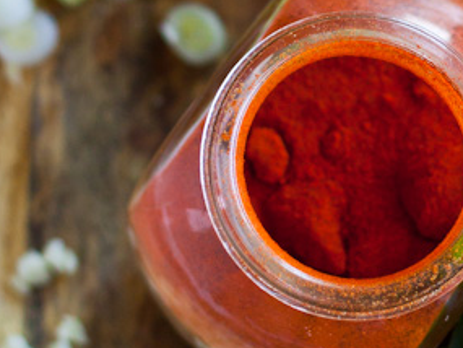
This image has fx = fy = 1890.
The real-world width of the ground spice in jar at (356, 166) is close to 3.6 centimeters.
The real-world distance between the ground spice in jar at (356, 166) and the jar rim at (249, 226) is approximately 2.0 centimeters.
